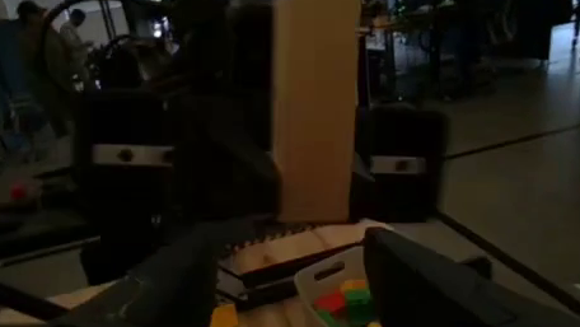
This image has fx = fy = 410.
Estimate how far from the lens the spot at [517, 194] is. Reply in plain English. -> Roughly 2.53 m from the viewpoint.
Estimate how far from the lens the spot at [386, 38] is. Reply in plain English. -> Roughly 4.55 m from the viewpoint.
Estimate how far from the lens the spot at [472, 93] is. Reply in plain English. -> Roughly 4.55 m from the viewpoint.
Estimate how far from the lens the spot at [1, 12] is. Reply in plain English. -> Roughly 4.19 m from the viewpoint.
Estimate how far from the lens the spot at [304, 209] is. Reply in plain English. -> Roughly 0.14 m from the viewpoint.
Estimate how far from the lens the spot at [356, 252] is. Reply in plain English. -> Roughly 0.66 m from the viewpoint.
